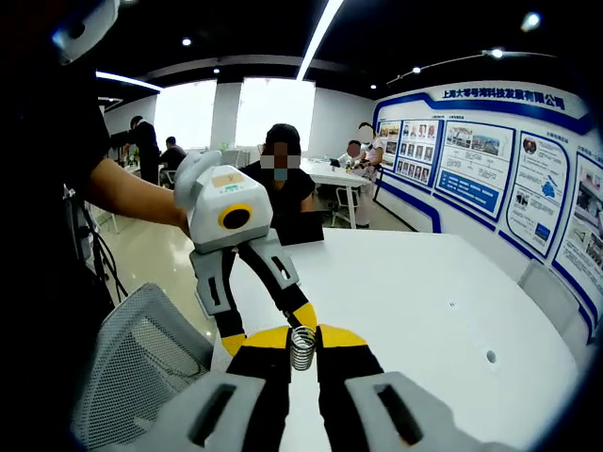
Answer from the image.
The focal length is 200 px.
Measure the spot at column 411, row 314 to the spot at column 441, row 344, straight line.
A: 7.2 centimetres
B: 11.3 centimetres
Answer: B
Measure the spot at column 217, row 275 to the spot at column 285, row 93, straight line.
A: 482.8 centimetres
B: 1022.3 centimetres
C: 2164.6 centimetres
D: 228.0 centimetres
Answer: A
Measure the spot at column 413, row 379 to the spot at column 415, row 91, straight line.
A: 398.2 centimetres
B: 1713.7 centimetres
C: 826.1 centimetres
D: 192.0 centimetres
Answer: A
